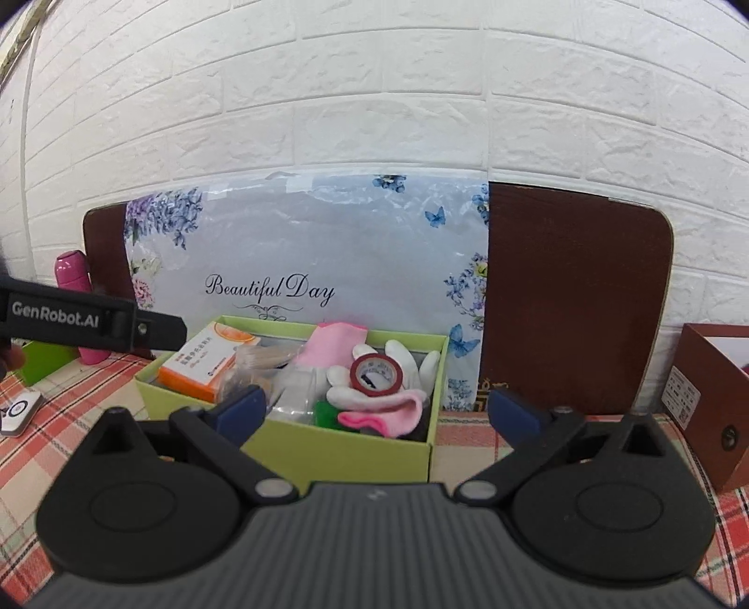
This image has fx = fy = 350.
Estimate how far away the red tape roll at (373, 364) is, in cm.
30.4
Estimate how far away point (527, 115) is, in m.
0.282
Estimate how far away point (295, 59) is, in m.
0.309
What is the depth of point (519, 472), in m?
0.061
